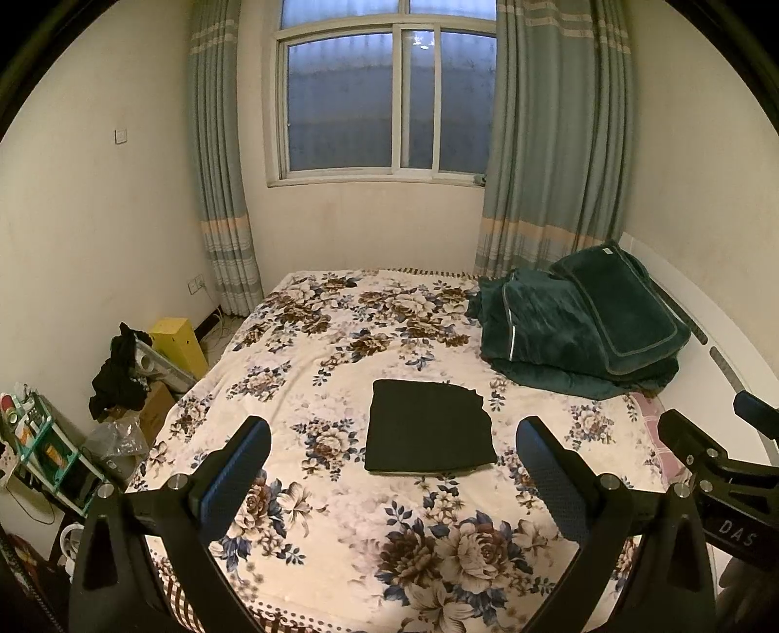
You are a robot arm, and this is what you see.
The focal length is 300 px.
Q: Any idea how wide the small dark garment is? Use m. Digits only.
A: 0.313
Q: Give me the depth of the floral bedspread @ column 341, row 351. Use m. Digits only.
A: 1.080
Q: Does the small dark garment or the yellow box sit farther from the camera?
A: yellow box
